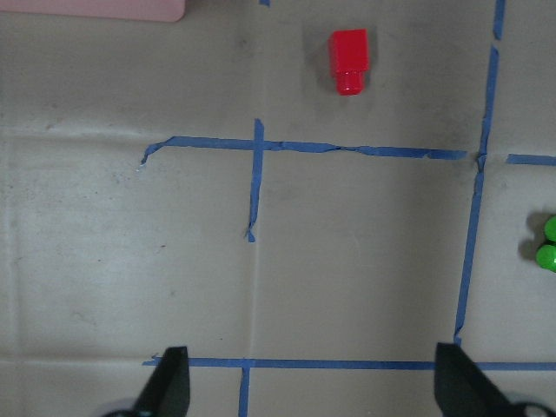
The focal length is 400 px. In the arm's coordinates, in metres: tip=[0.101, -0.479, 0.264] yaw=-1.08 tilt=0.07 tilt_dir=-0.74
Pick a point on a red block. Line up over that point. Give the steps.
Red block: at (348, 48)
Spot straight below the gripper: (276, 240)
Error right in the image ~ 0.070 m
Error up in the image ~ 0.186 m
Image right, in the arm's axes = (cos(yaw), sin(yaw)) = (cos(-1.08), sin(-1.08)) = (0.471, -0.882)
Image up, in the arm's axes = (-sin(yaw), cos(yaw)) = (0.882, 0.471)
Move = error right * image right + error up * image up = 0.070 * (0.471, -0.882) + 0.186 * (0.882, 0.471) = (0.197, 0.026) m
Target = tip + move = (0.101, -0.479) + (0.197, 0.026) = (0.298, -0.453) m
Length of the move = sqrt(0.197**2 + 0.026**2) = 0.199 m
Lined up already (within 0.02 m)? 0.199 >= 0.02, so no
